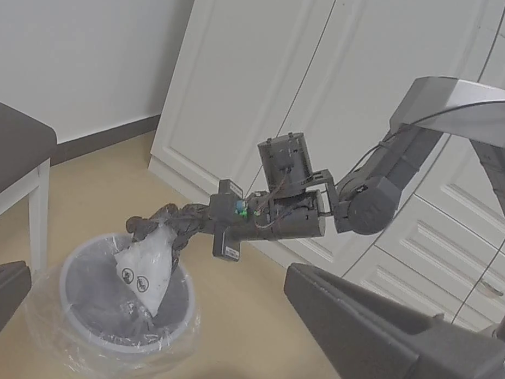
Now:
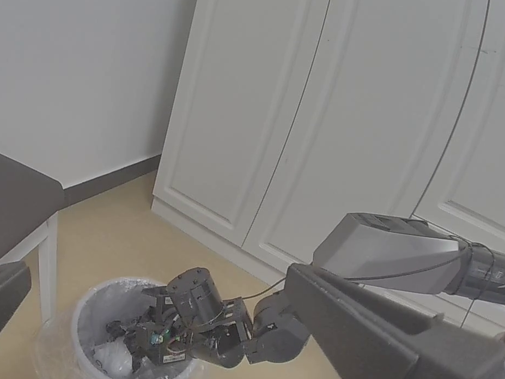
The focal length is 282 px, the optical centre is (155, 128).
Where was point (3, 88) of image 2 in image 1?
[0, 34]
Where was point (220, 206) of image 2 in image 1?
[219, 168]
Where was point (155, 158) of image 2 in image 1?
[155, 117]
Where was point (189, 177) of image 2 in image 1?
[188, 137]
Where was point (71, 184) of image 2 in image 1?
[67, 139]
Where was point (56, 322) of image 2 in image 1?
[44, 275]
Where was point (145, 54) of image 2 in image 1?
[150, 8]
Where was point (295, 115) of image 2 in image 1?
[303, 80]
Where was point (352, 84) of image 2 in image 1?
[364, 52]
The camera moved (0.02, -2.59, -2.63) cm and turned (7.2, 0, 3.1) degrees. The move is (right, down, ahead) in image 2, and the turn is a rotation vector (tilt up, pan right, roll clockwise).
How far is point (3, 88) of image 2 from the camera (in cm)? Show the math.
Match in image 1: (0, 34)
Lens distortion: too large to triangulate
Depth by eye: about 69.2 cm
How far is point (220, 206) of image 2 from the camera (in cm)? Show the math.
Match in image 1: (219, 168)
Lens distortion: small
Without the rotation = (219, 168) rotated by (-7.2, 0, -3.1) degrees = (224, 201)
Shift in y = 201 - 206 = -5 px, too small to triangulate
Depth by eye: about 92.8 cm
